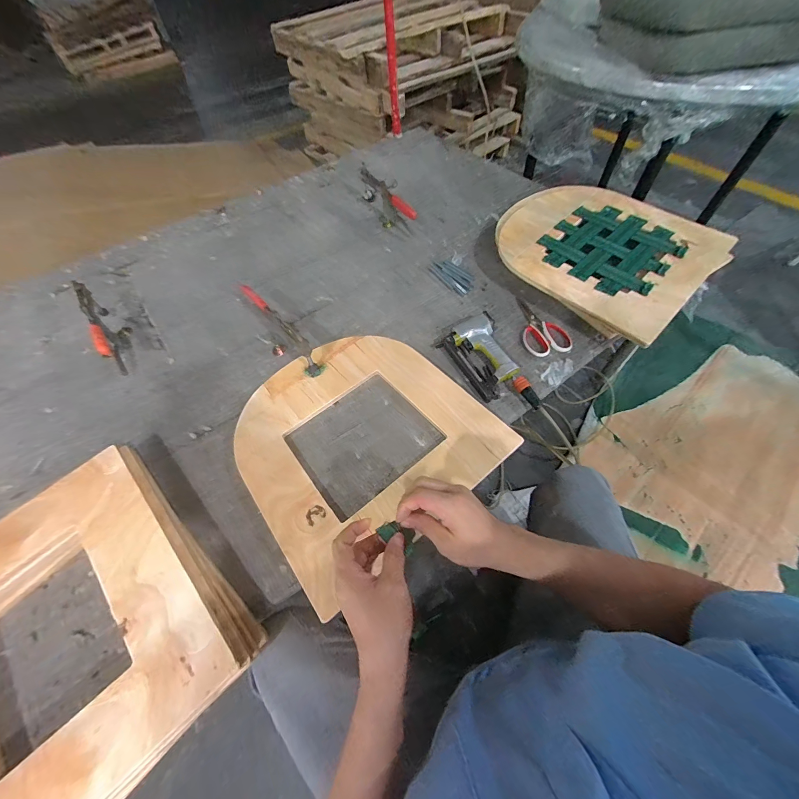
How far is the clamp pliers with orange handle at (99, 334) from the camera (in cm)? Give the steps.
Edges: (71, 281), (126, 375)
True size parallel to the image plane ≈ 26.0 cm
Size in the image = √((126 - 71)² + (375 - 281)²) = 109 px
Focal length ≈ 340 px
Distance = focal length × true size / size in the image = 340 × 26.0 / 109 = 81.1 cm
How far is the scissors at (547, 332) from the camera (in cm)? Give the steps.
Edges: (517, 303), (572, 341)
True size parallel to the image plane ≈ 15.8 cm
Size in the image = √((572 - 517)² + (341 - 303)²) = 67 px
Distance = focal length × true size / size in the image = 340 × 15.8 / 67 = 80.2 cm
